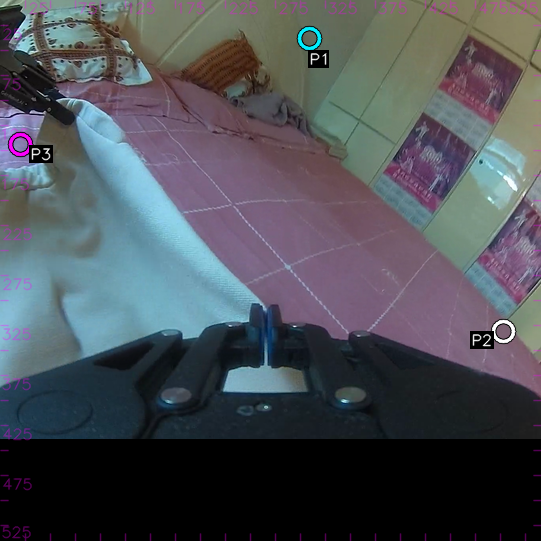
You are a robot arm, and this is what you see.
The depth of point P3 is 37 cm.
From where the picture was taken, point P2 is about 76 cm away.
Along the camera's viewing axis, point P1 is 150 cm out.
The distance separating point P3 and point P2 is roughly 145 cm.
